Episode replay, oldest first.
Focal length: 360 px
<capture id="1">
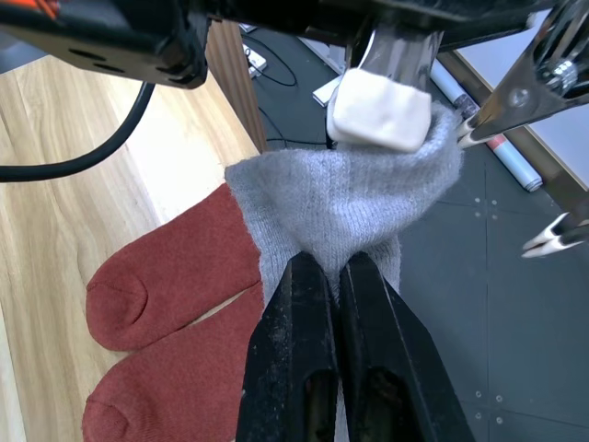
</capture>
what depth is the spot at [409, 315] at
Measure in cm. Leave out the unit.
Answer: 6.9
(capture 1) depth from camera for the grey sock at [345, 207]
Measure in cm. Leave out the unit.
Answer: 8.2
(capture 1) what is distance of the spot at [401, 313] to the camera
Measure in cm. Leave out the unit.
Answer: 6.9
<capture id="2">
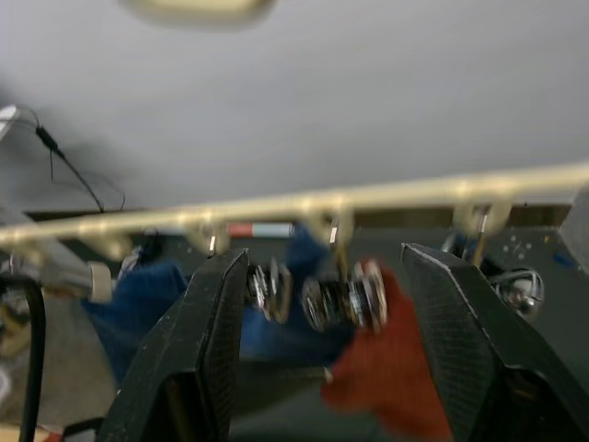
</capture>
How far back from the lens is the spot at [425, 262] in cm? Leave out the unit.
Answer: 9.4
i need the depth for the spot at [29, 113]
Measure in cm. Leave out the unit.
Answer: 87.3
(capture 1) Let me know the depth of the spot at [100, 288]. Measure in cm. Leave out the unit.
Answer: 26.2
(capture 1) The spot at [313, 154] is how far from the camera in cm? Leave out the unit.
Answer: 8.2
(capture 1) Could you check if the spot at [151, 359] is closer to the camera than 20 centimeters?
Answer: no
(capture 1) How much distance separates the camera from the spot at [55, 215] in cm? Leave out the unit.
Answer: 30.9
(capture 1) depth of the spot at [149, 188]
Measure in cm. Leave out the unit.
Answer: 31.2
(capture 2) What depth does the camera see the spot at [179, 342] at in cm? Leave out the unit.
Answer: 6.5
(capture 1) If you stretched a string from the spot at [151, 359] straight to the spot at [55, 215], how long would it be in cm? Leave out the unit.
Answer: 16.1
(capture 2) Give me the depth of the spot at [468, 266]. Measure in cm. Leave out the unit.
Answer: 8.1
